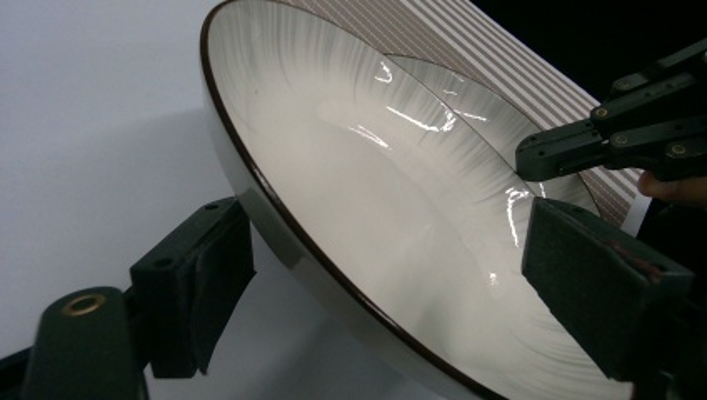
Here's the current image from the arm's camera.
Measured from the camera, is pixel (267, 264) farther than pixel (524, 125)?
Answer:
no
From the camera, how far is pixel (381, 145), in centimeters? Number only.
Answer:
21.4
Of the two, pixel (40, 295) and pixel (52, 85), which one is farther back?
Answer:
pixel (52, 85)
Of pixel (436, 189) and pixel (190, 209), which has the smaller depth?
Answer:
pixel (190, 209)
